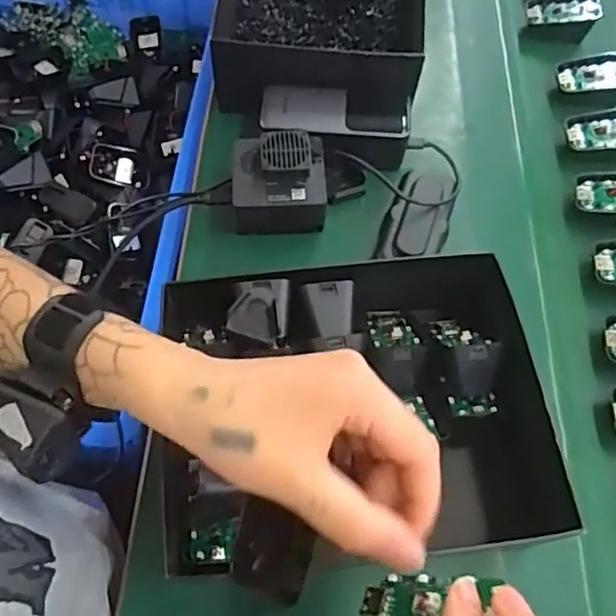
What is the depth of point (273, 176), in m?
0.491
